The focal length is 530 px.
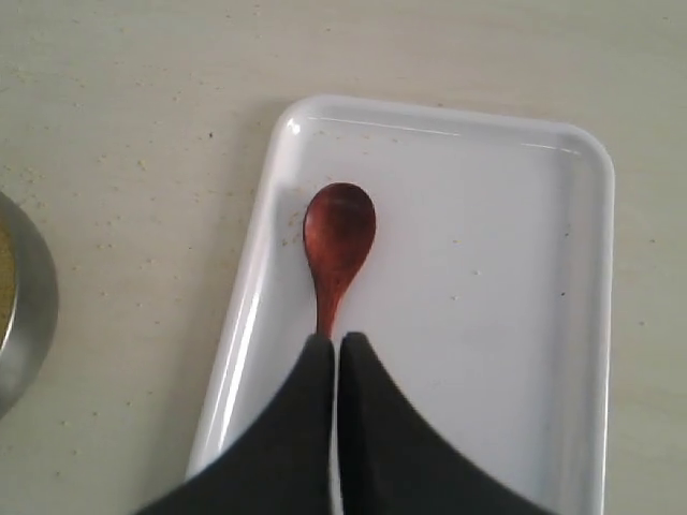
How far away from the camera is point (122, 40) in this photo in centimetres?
37.9

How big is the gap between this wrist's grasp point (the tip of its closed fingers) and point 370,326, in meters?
0.18

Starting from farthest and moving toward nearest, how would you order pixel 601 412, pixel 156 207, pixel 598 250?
1. pixel 156 207
2. pixel 598 250
3. pixel 601 412

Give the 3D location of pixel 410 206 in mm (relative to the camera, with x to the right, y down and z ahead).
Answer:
(42, -18, 321)

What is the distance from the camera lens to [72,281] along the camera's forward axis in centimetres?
31.9

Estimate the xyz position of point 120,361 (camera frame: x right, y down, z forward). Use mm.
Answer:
(-125, 70, 300)

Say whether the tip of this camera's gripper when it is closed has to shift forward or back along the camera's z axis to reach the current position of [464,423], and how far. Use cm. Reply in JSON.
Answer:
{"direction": "forward", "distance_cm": 15.6}

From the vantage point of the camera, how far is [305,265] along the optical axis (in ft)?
1.02

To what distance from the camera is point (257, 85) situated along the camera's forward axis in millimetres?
359

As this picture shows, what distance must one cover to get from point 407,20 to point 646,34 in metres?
0.16

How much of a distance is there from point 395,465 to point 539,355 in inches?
9.45

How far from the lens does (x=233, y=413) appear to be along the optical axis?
285mm

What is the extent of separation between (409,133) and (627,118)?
0.14 metres

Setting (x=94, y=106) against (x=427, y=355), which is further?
(x=94, y=106)

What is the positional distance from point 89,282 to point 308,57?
20.3cm

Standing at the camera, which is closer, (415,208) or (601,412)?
(601,412)

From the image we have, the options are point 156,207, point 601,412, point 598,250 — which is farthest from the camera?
point 156,207

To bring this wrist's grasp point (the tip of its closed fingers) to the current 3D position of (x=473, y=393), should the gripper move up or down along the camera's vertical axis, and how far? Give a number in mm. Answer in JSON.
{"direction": "down", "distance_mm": 51}

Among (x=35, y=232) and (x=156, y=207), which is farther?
(x=156, y=207)

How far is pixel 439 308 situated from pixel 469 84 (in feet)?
0.50

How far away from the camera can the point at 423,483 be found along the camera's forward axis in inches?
2.56

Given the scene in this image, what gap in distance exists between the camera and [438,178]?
32.6 cm

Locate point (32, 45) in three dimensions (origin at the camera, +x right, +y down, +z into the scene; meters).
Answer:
(-0.222, -0.137, 0.383)

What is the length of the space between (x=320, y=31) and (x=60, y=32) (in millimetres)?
189

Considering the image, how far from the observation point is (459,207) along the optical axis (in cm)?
31.9

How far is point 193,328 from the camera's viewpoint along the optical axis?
0.30 meters

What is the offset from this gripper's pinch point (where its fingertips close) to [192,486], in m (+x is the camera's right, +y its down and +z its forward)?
(-0.017, -0.002, -0.057)
